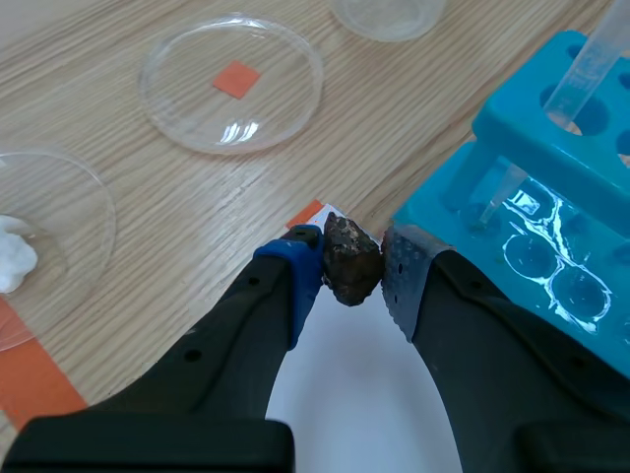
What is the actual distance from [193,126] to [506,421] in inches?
6.72

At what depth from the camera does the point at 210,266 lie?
154 millimetres

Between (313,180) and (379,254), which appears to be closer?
(379,254)

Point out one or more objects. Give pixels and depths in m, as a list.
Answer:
- blue tube rack [551,187]: 0.100 m
- white paper [358,394]: 0.135 m
- mineral [350,264]: 0.125 m
- empty petri dish [232,84]: 0.197 m

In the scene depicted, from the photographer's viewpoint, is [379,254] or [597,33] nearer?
[597,33]

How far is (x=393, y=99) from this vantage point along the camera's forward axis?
19.9cm

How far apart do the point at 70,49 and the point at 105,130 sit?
0.063 m

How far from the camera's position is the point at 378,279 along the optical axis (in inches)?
5.43

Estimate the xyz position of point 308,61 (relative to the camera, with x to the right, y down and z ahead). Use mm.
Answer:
(-5, -98, 206)

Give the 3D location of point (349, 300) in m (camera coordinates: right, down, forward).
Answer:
(0.011, 0.020, 0.137)

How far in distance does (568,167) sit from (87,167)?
0.601 ft

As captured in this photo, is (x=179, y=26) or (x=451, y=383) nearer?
(x=451, y=383)

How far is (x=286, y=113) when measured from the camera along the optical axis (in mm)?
190

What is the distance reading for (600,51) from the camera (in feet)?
0.267

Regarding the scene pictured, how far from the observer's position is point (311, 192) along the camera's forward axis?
0.172 m

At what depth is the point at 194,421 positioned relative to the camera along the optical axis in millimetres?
52

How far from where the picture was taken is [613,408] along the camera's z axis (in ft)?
0.198

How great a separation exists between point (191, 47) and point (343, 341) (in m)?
0.175
